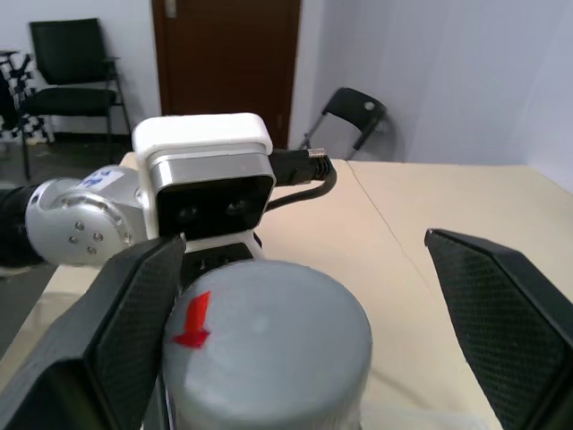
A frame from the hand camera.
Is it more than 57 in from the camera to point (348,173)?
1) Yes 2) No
2) No

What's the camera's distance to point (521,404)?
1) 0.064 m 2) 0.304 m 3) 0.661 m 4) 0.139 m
1) 0.064 m

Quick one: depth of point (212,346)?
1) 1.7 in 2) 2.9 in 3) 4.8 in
2) 2.9 in

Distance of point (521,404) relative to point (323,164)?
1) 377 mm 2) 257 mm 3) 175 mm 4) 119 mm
4) 119 mm

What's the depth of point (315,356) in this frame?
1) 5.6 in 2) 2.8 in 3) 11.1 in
2) 2.8 in

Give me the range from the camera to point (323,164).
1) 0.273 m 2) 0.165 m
2) 0.165 m

